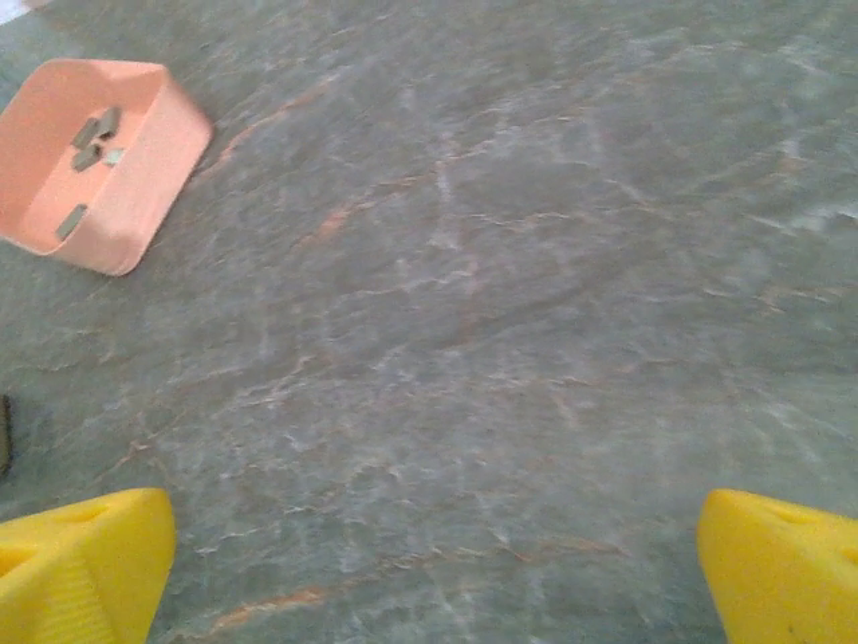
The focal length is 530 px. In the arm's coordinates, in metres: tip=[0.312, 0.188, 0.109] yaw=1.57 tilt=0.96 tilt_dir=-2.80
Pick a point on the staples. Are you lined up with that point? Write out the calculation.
Staples: pixel (89, 137)
Spot straight below the gripper: (559, 533)
Offset right in the picture ~ -0.333 m
Offset up in the picture ~ 0.289 m
Picture right, in the arm's axes = (cos(yaw), sin(yaw)) = (cos(1.57), sin(1.57)) = (0.001, 1.000)
Picture up, in the arm's axes = (-sin(yaw), cos(yaw)) = (-1.000, 0.001)
Move = offset right * picture right + offset up * picture up = -0.333 * (0.001, 1.000) + 0.289 * (-1.000, 0.001) = (-0.289, -0.333) m
Goal = tip + move = (0.312, 0.188) + (-0.289, -0.333) = (0.023, -0.145) m
Distance to move = sqrt((-0.289)**2 + (-0.333)**2) = 0.441 m
Lined up (within 0.02 m)? 0.441 >= 0.02, so no
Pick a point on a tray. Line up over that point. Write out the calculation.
Tray: pixel (134, 201)
Spot straight below the gripper: (559, 533)
Offset right in the picture ~ -0.221 m
Offset up in the picture ~ 0.180 m
Picture right, in the arm's axes = (cos(yaw), sin(yaw)) = (cos(1.57), sin(1.57)) = (0.001, 1.000)
Picture up, in the arm's axes = (-sin(yaw), cos(yaw)) = (-1.000, 0.001)
Move = offset right * picture right + offset up * picture up = -0.221 * (0.001, 1.000) + 0.180 * (-1.000, 0.001) = (-0.180, -0.221) m
Goal = tip + move = (0.312, 0.188) + (-0.180, -0.221) = (0.132, -0.033) m
Distance to move = sqrt((-0.180)**2 + (-0.221)**2) = 0.285 m
Lined up before the move (within 0.02 m)? 0.285 >= 0.02, so no
